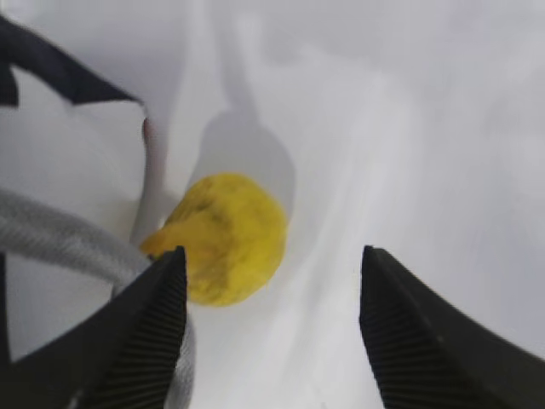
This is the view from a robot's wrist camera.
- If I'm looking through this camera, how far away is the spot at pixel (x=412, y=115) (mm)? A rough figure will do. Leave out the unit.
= 261
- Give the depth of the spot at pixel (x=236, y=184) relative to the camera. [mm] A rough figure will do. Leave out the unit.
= 221
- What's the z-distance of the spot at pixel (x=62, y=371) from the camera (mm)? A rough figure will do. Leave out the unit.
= 65
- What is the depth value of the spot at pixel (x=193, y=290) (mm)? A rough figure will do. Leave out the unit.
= 203
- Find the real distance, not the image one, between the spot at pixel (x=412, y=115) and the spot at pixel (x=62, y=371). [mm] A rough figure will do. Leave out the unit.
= 241
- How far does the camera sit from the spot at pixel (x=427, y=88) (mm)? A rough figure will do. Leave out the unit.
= 260
